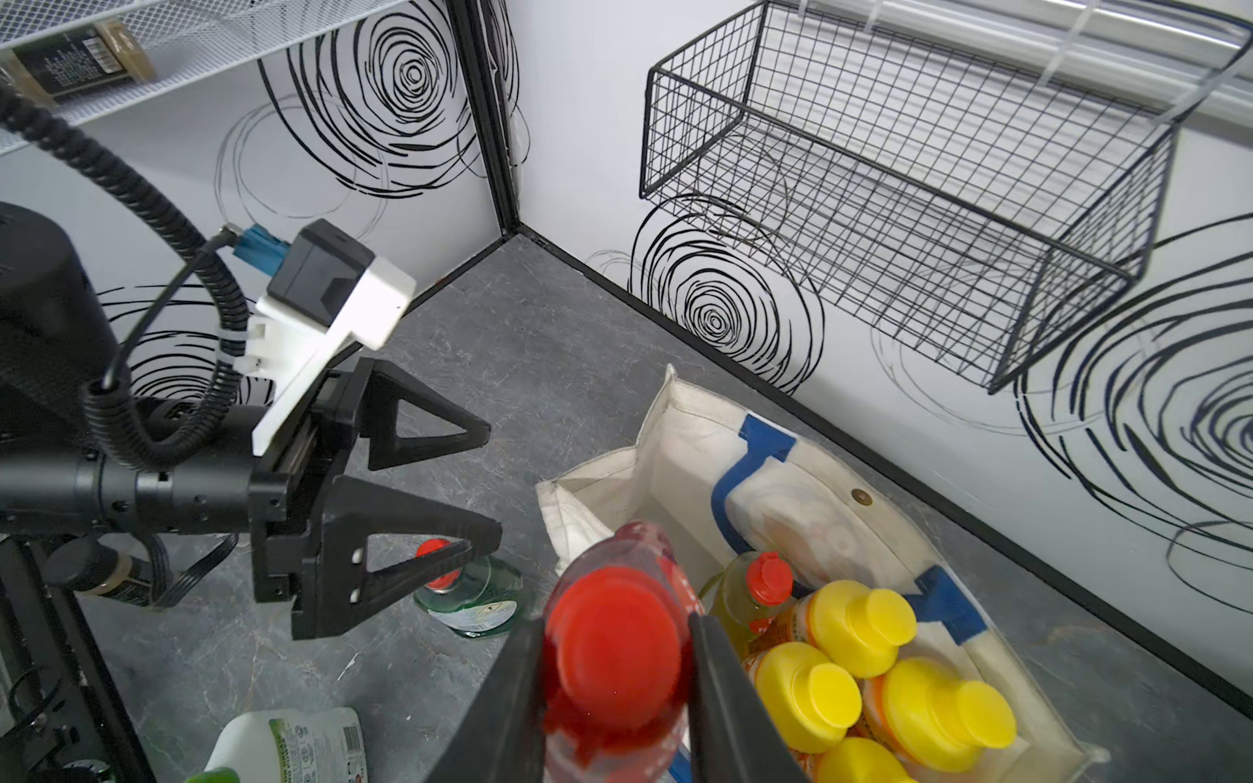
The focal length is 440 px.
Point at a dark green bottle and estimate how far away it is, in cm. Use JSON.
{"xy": [476, 599], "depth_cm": 33.9}
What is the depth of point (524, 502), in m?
0.532
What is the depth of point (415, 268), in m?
0.739
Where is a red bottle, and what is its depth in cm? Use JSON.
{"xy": [620, 607], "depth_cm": 8.2}
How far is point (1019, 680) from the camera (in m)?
0.240
